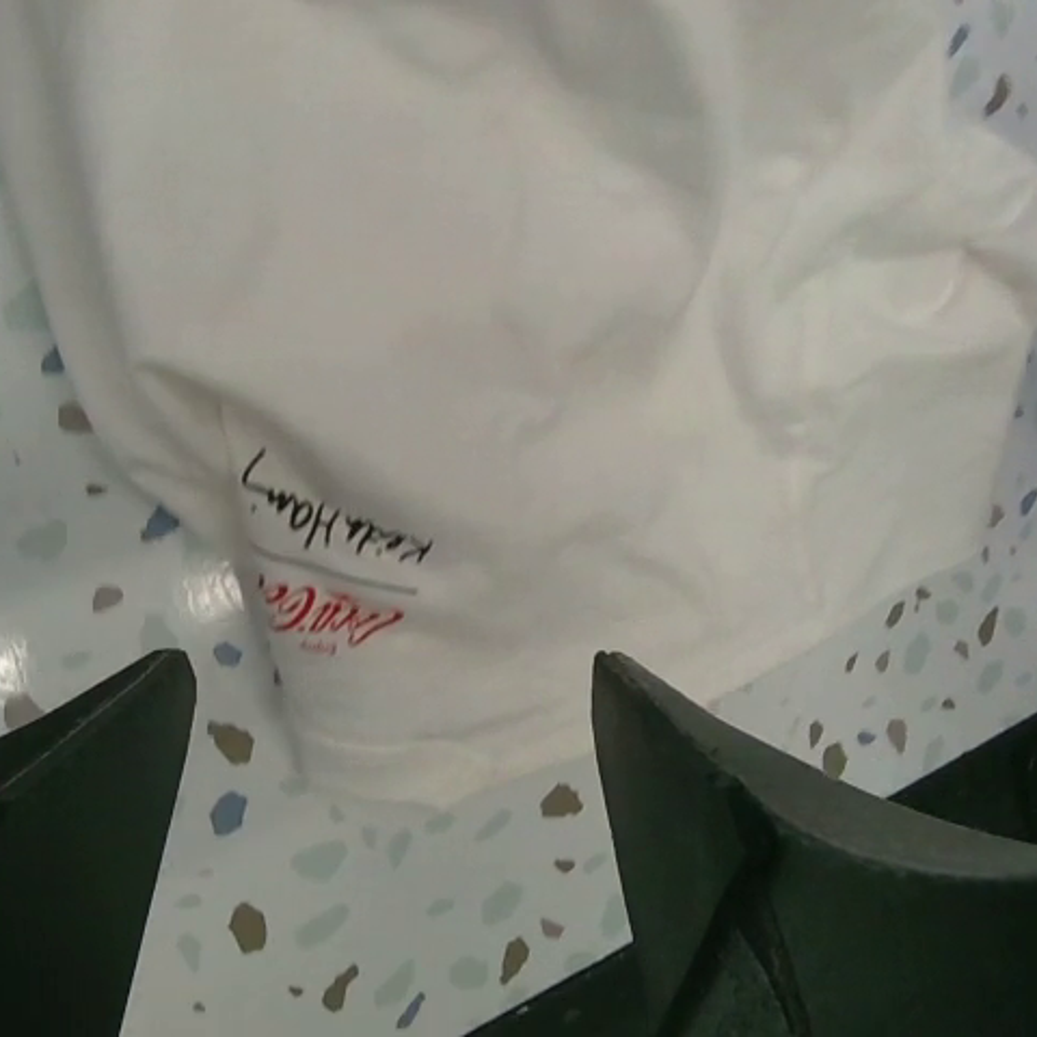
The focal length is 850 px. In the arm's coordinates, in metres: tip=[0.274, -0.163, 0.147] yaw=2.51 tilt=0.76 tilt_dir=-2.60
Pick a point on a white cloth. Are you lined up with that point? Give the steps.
White cloth: at (554, 333)
Where the gripper would land, going straight down: (279, 557)
Error right in the image ≈ 0.086 m
Error up in the image ≈ 0.065 m
Image right, in the arm's axes = (cos(yaw), sin(yaw)) = (cos(2.51), sin(2.51)) = (-0.807, 0.590)
Image up, in the arm's axes = (-sin(yaw), cos(yaw)) = (-0.590, -0.807)
Move = error right × image right + error up × image up = 0.086 × (-0.807, 0.590) + 0.065 × (-0.590, -0.807) = (-0.108, -0.002) m
Target = tip + move = (0.274, -0.163) + (-0.108, -0.002) = (0.166, -0.165) m
Length of the move = √((-0.108)² + (-0.002)²) = 0.108 m
Lined up (within 0.02 m)? 0.108 ≥ 0.02, so no
